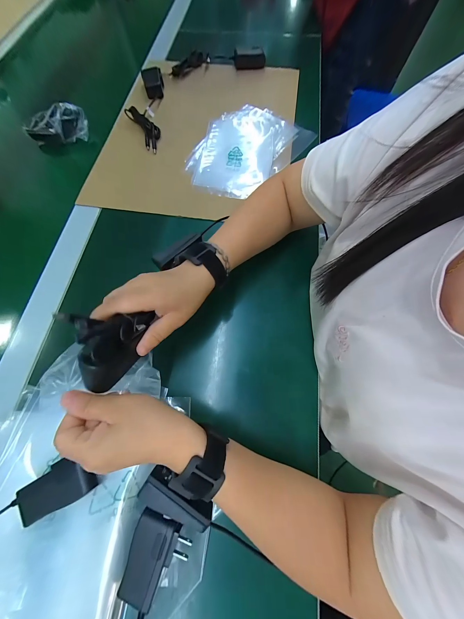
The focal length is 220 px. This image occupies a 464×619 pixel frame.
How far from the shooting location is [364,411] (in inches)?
7.38

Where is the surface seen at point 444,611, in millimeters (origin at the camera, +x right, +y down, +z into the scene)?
(126, 180, 133)

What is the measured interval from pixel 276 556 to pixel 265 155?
1.946 feet

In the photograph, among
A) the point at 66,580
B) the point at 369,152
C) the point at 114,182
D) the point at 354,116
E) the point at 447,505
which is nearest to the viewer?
the point at 447,505

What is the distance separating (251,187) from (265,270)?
0.169m

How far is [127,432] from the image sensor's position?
18.6cm

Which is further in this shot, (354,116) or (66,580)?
(354,116)

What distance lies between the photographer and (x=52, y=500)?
235 millimetres

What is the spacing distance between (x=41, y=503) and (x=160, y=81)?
0.791m

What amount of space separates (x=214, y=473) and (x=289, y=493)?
87mm

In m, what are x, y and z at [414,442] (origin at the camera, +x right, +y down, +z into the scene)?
(0.126, 0.092, 0.154)

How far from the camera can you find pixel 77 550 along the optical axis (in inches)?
9.30

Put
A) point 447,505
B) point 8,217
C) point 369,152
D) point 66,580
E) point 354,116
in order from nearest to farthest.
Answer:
1. point 447,505
2. point 369,152
3. point 66,580
4. point 8,217
5. point 354,116

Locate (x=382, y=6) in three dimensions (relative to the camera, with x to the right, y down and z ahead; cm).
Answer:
(42.1, -84.7, 62.3)

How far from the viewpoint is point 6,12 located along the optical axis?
33.24 inches

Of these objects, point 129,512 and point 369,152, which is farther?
point 129,512

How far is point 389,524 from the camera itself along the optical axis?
16.9cm

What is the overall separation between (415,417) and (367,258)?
0.129 metres

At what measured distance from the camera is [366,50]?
0.681 m

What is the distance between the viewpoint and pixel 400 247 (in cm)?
17.5

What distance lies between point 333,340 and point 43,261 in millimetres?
825

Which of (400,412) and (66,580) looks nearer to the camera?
(400,412)

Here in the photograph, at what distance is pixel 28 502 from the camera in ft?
0.773
